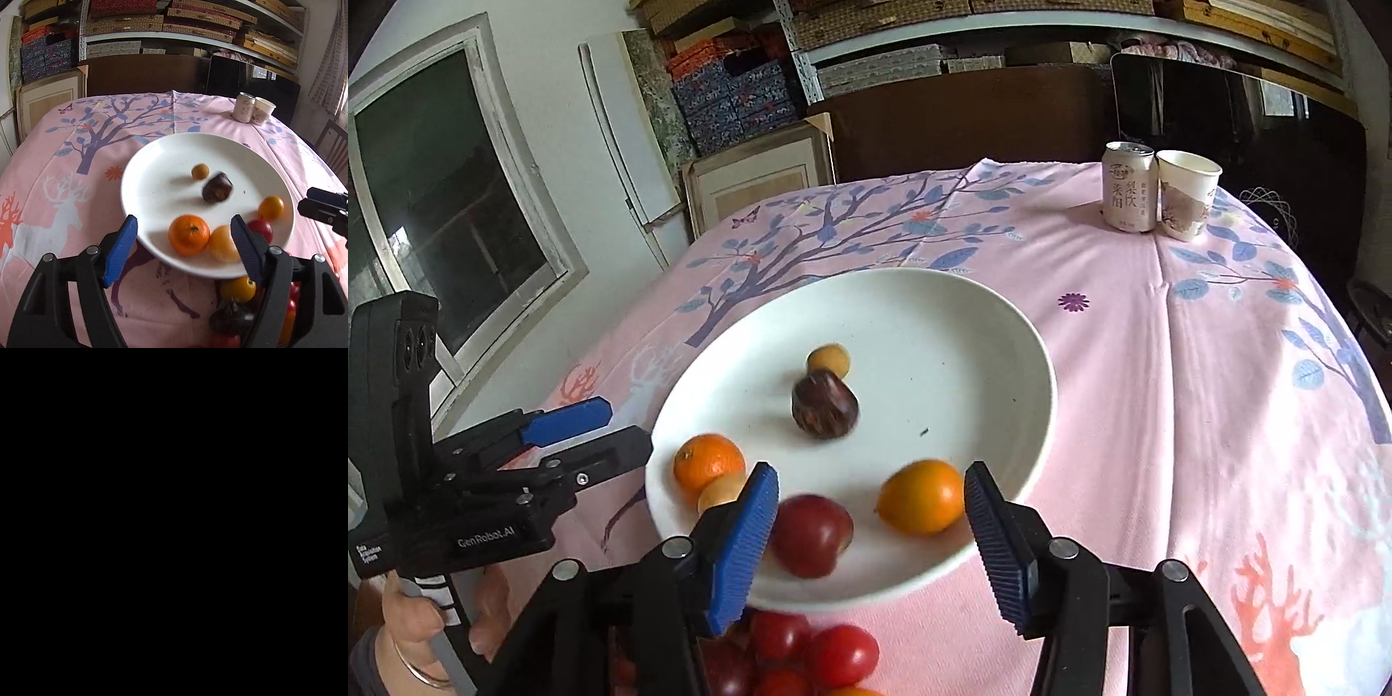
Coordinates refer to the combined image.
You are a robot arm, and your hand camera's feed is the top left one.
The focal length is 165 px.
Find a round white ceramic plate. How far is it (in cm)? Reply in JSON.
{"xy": [159, 161], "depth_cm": 26.9}
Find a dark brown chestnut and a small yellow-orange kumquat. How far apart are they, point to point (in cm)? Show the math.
Dark brown chestnut: pixel (217, 191), depth ≈ 21.6 cm
Small yellow-orange kumquat: pixel (271, 208), depth ≈ 20.3 cm
Offset in the image plane ≈ 8.1 cm
Depth offset = 21.6 − 20.3 = 1.3 cm
Straight-line distance = √(offset in the image plane² + depth offset²) = √(8.1² + 1.3²) = 8.2 cm
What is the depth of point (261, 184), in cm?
27.3
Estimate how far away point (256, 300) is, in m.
0.122
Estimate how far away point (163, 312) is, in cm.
12.7
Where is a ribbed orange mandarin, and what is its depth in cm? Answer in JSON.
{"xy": [189, 234], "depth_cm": 15.4}
